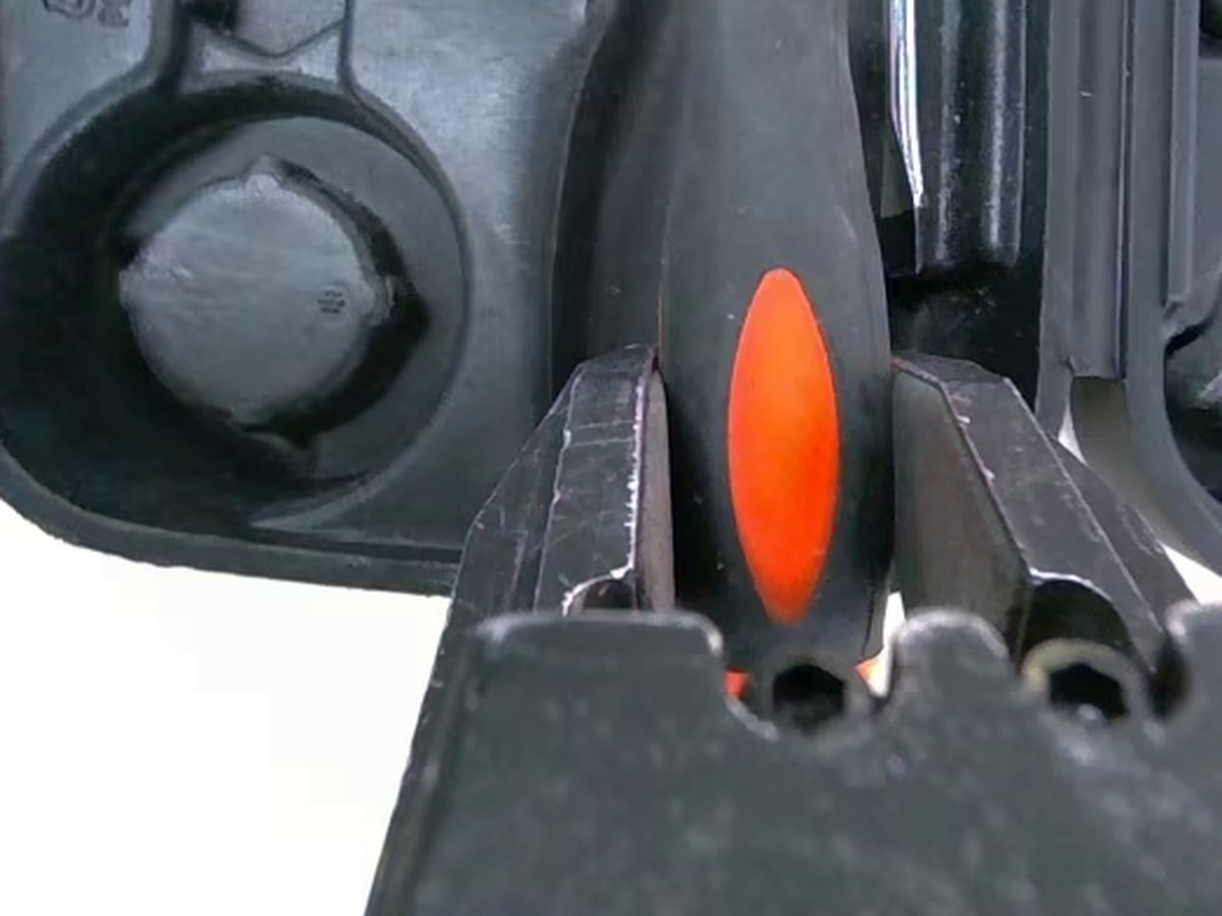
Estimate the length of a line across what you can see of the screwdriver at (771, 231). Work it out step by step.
Real size ≈ 2.0 cm
Edge pixels: (667, 233), (875, 230)
Size in pixels = √((875 − 667)² + (233 − 230)²) = 208 px
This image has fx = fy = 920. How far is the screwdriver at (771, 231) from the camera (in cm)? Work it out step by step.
Distance from the camera = focal length × real size ÷ size in pixels = 920 × 2.0 ÷ 208 = 8.8 cm
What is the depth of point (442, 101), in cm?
11.5
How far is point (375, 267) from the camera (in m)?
0.116
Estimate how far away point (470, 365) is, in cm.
11.3
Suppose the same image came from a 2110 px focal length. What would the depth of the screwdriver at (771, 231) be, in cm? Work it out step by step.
Distance from the camera = focal length × real size ÷ size in pixels = 2110 × 2.0 ÷ 208 = 20.3 cm
